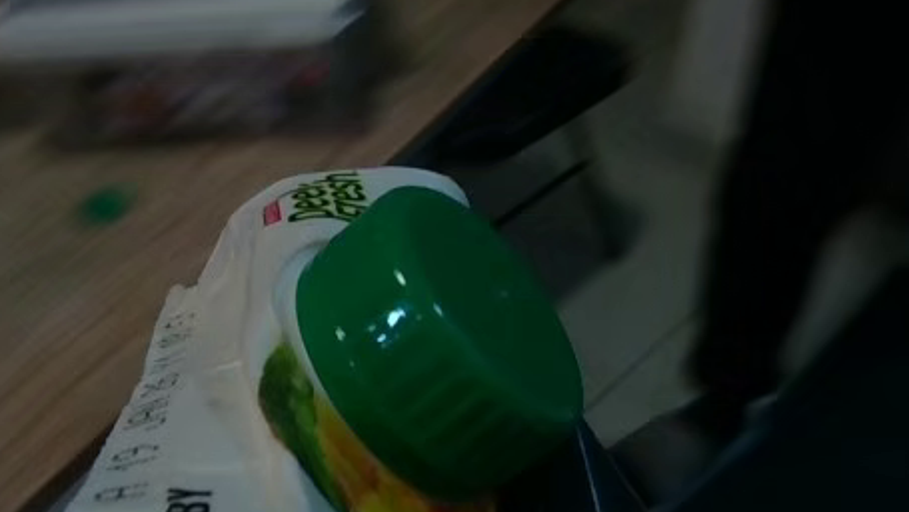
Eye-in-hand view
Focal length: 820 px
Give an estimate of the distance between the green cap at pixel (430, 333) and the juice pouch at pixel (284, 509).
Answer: 17 mm
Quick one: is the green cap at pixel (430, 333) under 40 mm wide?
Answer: Yep
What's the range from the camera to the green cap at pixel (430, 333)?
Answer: 61 mm
